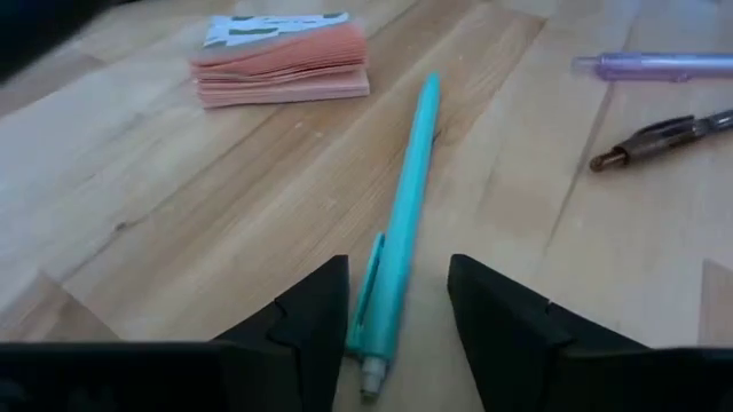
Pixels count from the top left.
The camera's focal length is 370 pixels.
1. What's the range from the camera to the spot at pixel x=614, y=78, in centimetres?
That's 18.1 centimetres.
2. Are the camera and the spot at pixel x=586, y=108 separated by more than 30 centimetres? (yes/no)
no
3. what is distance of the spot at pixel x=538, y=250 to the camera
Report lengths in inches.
The spot at pixel x=538, y=250 sits about 4.7 inches away.
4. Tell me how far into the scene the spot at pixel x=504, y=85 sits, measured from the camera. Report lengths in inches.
I'd estimate 6.9 inches.
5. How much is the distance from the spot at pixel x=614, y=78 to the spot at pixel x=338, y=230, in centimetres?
Around 16.1 centimetres, point to point.
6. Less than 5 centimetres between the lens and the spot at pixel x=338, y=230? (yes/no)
no
